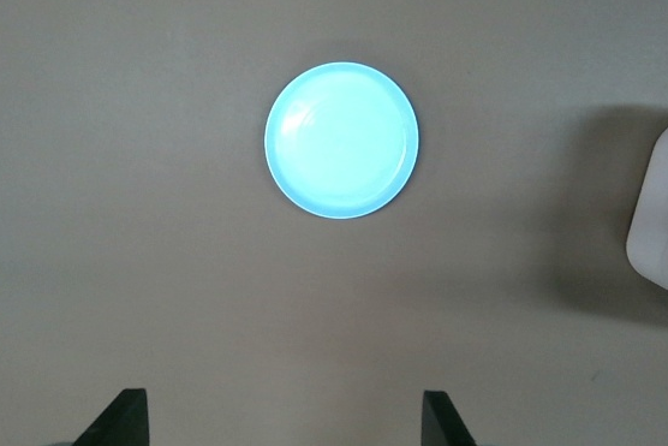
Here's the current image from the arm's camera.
* **the blue plate real width:** 0.186 meters
* **the white lidded box depth:** 0.481 meters
